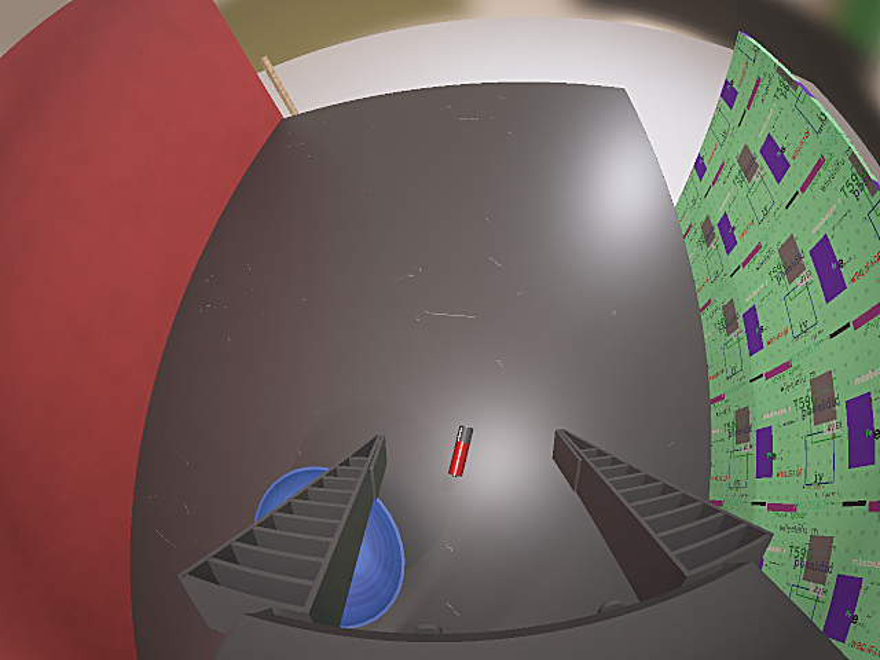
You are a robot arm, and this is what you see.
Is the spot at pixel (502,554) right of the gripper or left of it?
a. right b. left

a.

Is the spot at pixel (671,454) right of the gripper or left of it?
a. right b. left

a.

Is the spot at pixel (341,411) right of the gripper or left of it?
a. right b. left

b.

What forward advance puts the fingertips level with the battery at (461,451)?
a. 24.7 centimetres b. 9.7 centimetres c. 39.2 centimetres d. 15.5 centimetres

d.

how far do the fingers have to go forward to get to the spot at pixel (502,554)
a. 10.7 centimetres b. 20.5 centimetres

a.

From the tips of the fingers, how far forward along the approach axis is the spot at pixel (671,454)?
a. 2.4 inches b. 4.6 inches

b.

